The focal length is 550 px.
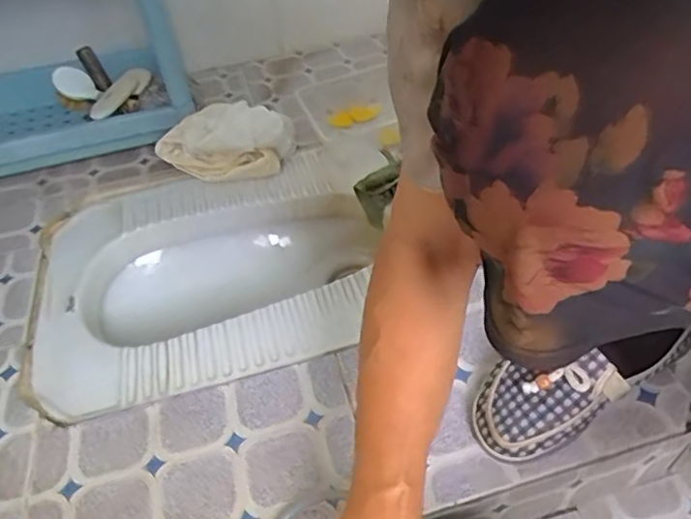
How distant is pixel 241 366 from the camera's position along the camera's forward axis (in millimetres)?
582

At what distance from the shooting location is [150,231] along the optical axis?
763mm

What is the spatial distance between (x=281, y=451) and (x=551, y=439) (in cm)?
23.5

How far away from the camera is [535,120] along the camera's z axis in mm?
170

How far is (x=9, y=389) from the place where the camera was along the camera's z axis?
56.5 cm

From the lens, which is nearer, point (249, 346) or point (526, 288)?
point (526, 288)

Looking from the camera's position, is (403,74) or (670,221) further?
(403,74)

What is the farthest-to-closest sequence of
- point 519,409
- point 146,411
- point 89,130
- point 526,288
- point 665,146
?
point 89,130
point 146,411
point 519,409
point 526,288
point 665,146

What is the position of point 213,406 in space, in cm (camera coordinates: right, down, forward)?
(-13.0, 14.5, 54.2)

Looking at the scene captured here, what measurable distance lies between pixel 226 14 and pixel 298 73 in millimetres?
172

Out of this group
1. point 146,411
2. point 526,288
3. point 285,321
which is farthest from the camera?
point 285,321

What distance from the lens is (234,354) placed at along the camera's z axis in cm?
59.0

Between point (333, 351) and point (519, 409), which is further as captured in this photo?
point (333, 351)

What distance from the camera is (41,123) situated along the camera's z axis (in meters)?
0.968

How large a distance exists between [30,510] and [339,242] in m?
0.504

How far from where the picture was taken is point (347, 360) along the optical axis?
563mm

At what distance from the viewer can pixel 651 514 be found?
21.41 inches

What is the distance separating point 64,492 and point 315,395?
0.791ft

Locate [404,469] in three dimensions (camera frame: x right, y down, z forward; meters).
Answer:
(0.037, 0.132, 0.346)

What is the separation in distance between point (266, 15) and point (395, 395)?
0.866 m

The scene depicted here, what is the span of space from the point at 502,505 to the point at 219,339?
329 millimetres

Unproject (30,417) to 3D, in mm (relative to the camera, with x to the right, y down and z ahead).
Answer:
(-320, 161, 559)

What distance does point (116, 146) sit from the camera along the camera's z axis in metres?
0.849
